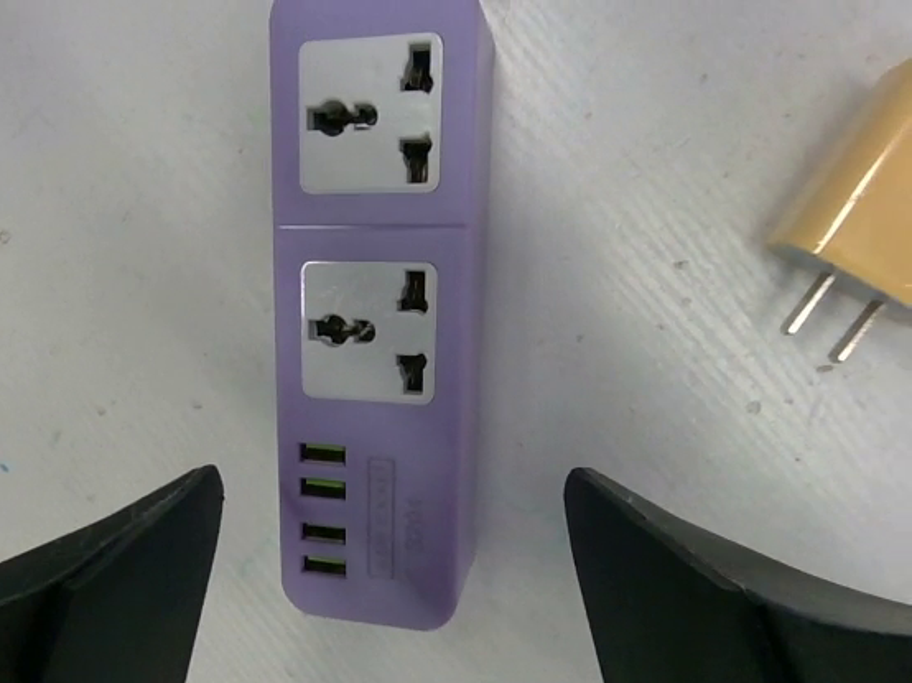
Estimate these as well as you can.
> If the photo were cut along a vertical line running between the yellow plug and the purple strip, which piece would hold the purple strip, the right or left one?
Left
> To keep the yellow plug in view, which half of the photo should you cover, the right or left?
Left
